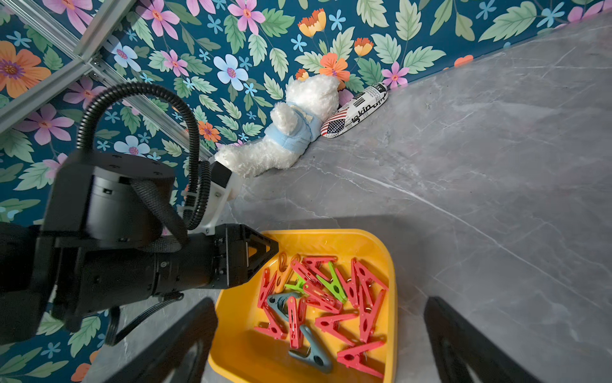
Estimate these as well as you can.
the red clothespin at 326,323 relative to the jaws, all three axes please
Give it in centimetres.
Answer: For the tool tip to get to the red clothespin at 326,323, move it 1.3 centimeters right, 17.7 centimeters down and 10.8 centimeters forward.
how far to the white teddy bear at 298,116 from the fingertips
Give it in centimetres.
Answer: The gap from the gripper tips to the white teddy bear is around 38.0 centimeters.
